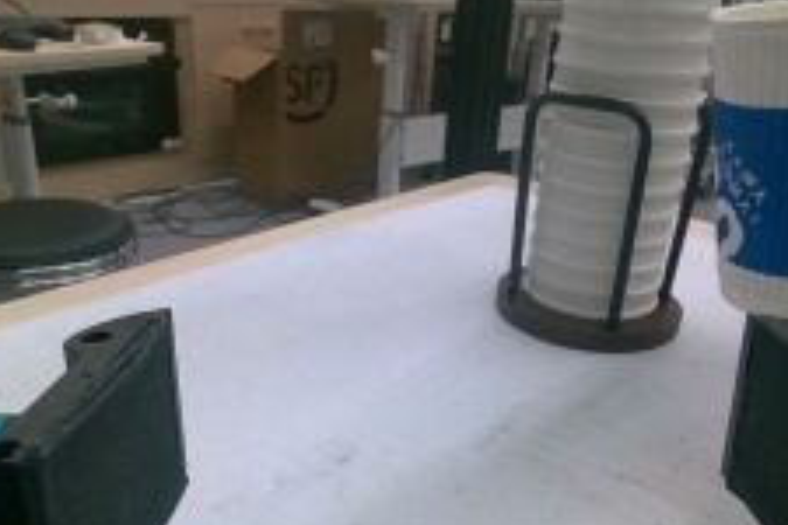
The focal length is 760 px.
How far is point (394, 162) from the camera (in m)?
2.465
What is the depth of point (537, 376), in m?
0.382
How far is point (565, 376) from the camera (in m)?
0.384
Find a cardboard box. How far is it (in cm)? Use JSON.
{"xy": [306, 96], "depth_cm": 266.3}
